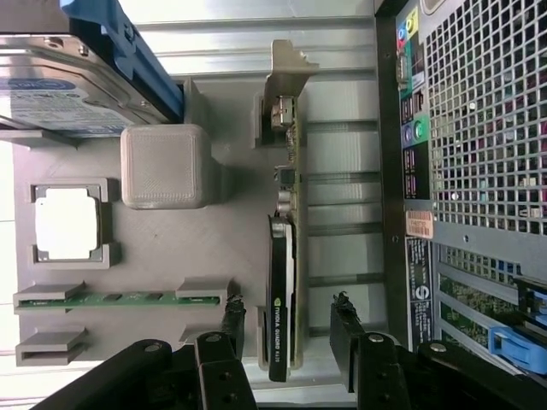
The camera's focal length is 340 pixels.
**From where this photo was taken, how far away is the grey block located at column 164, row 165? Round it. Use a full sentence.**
The camera's distance to the grey block located at column 164, row 165 comes out to 4 inches.

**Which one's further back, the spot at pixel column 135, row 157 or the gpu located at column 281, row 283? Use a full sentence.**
Given the spot at pixel column 135, row 157 and the gpu located at column 281, row 283, the farther one from the lens is the gpu located at column 281, row 283.

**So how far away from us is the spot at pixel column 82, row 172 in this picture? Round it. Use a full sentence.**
The depth of the spot at pixel column 82, row 172 is 10 inches.

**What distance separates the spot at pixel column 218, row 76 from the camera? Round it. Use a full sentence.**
The scene depth at the spot at pixel column 218, row 76 is 10 inches.

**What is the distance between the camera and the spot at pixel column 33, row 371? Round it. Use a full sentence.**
Relative to the camera, the spot at pixel column 33, row 371 sits at a depth of 10 inches.

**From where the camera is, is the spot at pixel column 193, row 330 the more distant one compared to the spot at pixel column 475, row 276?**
yes

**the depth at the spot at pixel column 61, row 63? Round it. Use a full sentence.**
From the look of it, the spot at pixel column 61, row 63 is 5 inches from the camera.

